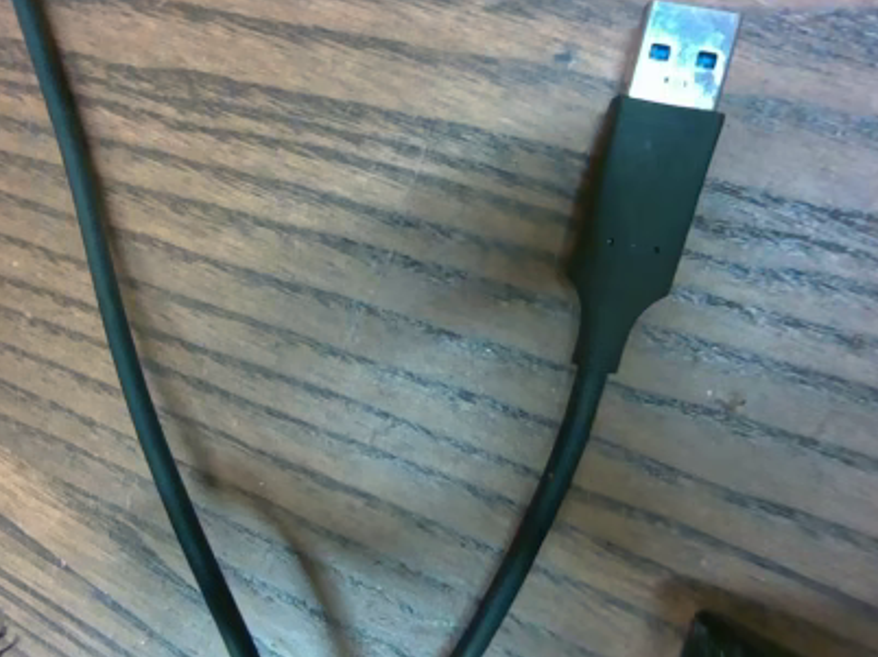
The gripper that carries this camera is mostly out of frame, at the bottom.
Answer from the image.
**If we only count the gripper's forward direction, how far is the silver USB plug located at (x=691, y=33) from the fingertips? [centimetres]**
4

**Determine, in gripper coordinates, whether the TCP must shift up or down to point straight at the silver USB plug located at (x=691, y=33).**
up

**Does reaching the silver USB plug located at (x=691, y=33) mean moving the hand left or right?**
right

